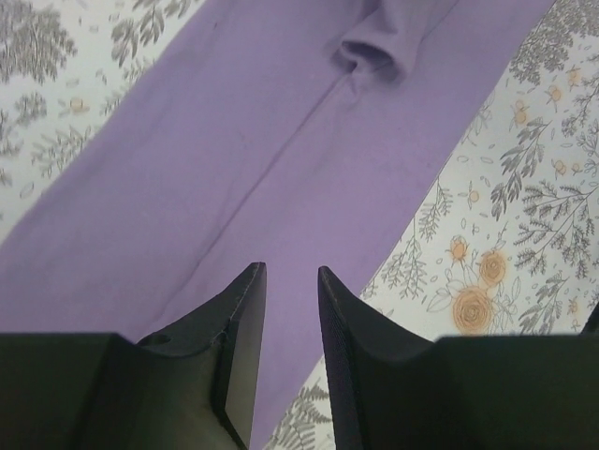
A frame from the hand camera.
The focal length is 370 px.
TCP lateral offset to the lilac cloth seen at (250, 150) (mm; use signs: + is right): -30
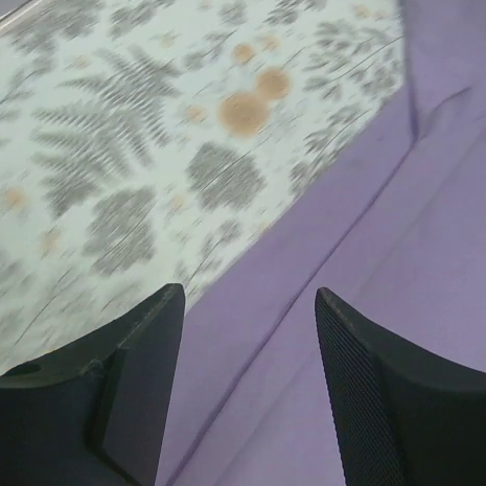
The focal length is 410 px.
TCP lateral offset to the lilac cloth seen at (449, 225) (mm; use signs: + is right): +176
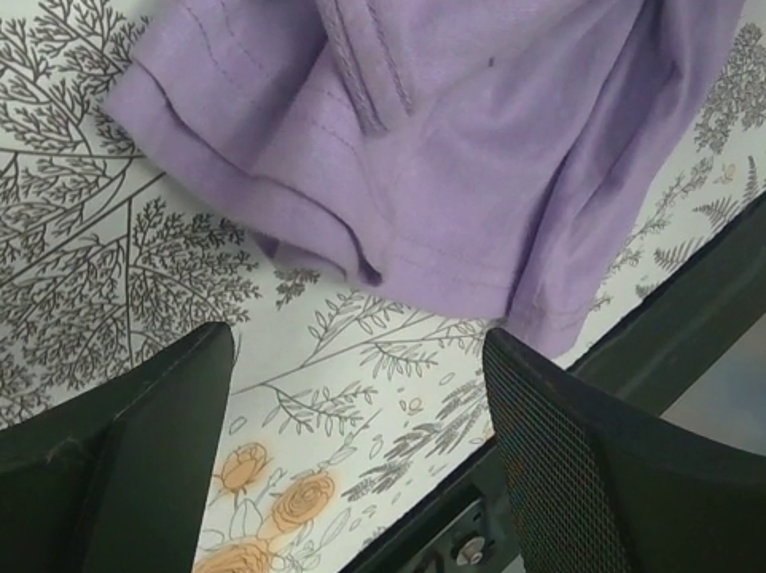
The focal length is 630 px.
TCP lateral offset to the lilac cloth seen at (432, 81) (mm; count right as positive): +16
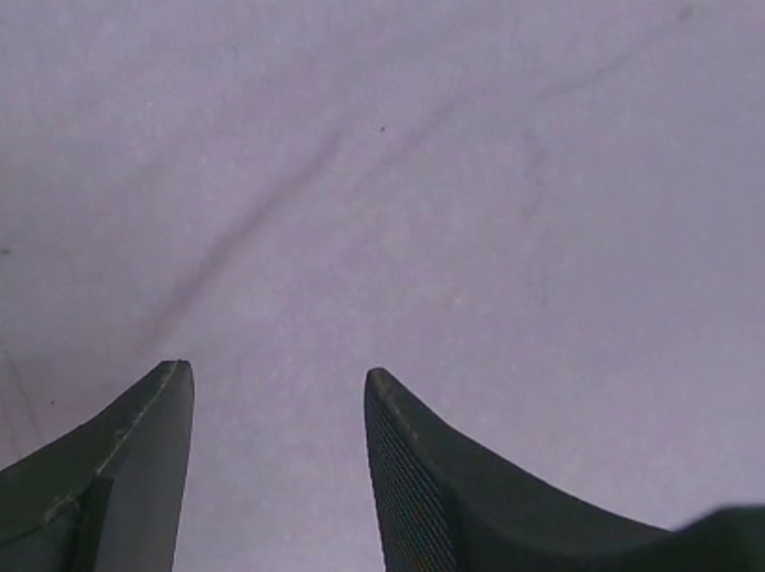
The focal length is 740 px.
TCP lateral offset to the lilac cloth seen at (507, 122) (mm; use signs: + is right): +74
